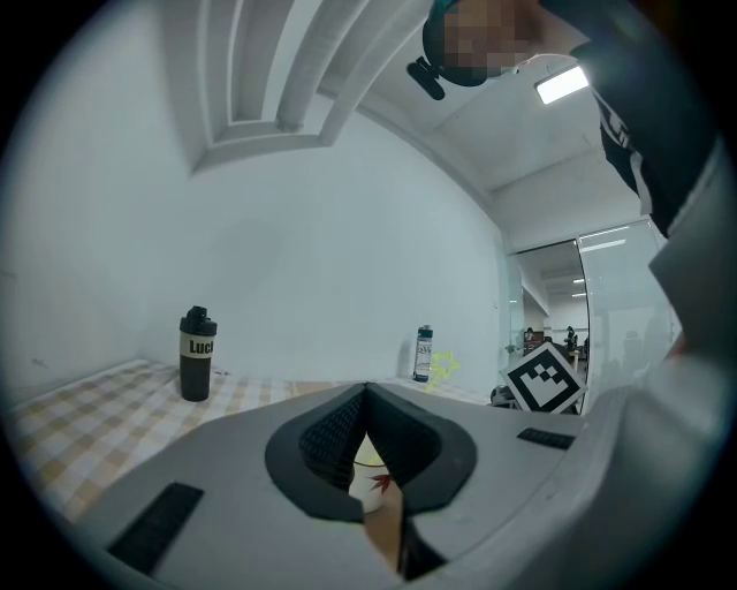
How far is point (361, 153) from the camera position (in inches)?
33.47

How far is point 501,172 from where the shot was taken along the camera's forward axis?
2.00 meters

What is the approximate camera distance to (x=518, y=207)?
209.2cm

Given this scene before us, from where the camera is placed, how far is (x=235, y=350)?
481mm

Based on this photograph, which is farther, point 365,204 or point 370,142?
point 370,142

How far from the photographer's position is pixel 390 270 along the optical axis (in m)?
0.85

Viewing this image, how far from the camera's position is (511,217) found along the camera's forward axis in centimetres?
220.2

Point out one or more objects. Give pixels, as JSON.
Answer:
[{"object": "white cup", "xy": [370, 473]}]

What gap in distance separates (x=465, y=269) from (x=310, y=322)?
1.20 metres

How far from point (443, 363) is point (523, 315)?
74.90 inches

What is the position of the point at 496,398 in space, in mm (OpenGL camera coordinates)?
(151, -123, -160)

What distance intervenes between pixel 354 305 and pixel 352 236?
31.2cm

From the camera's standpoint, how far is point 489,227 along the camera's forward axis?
1721mm

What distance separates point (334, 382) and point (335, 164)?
1.02 metres

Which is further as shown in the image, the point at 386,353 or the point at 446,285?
the point at 446,285

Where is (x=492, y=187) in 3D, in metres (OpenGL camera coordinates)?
(2.129, 1.859, -2.350)

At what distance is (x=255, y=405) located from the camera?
34.2 centimetres

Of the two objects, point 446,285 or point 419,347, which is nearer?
point 419,347
